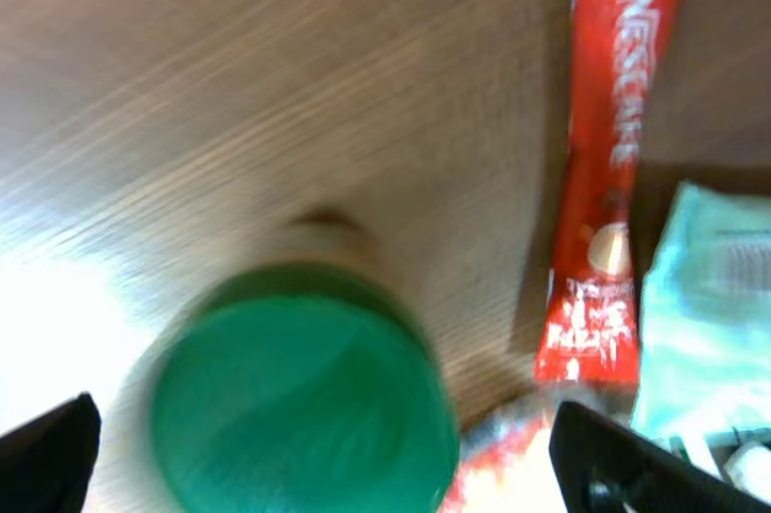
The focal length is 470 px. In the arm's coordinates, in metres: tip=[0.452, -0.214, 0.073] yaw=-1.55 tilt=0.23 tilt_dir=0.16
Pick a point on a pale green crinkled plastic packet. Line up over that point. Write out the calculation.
Pale green crinkled plastic packet: at (716, 294)
Where the gripper would land: (323, 423)
Error right in the image ≈ 0.116 m
Error up in the image ≈ 0.013 m
Image right, in the arm's axes = (cos(yaw), sin(yaw)) = (cos(-1.55), sin(-1.55)) = (0.021, -1.000)
Image up, in the arm's axes = (-sin(yaw), cos(yaw)) = (1.000, 0.021)
Move = error right * image right + error up * image up = 0.116 * (0.021, -1.000) + 0.013 * (1.000, 0.021) = (0.015, -0.116) m
New position = tip + move = (0.452, -0.214) + (0.015, -0.116) = (0.467, -0.330) m
Distance to move = sqrt(0.015^2 + (-0.116)^2) = 0.117 m
Already lined up (within 0.02 m)? 0.117 >= 0.02, so no
